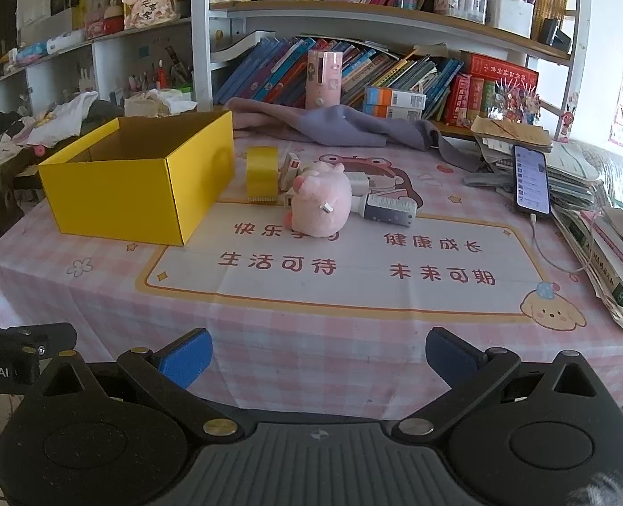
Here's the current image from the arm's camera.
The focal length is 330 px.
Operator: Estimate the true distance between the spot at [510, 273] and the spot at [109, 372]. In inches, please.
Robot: Approximately 17.2 in
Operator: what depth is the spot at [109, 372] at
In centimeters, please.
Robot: Approximately 7.4 cm
